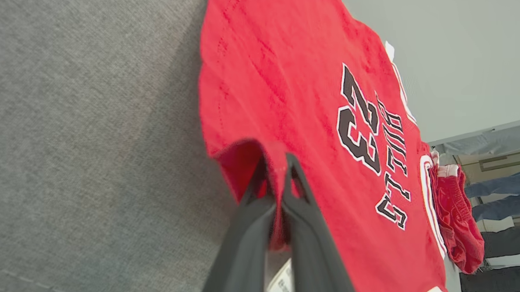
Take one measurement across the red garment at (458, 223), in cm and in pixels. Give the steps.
Physical size ≈ 18.1 cm
Opposite edges: (442, 166), (472, 273)
Apparent size = sqrt((472 - 442)^2 + (273 - 166)^2) = 111 px
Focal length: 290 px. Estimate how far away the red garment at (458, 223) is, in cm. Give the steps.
Depth = focal length * physical size / apparent size = 290 * 18.1 / 111 = 47.3 cm
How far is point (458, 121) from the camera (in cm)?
81.9
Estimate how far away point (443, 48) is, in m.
0.705
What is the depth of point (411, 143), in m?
0.386
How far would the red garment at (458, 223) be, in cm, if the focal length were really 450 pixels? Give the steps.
Depth = focal length * physical size / apparent size = 450 * 18.1 / 111 = 73.4 cm
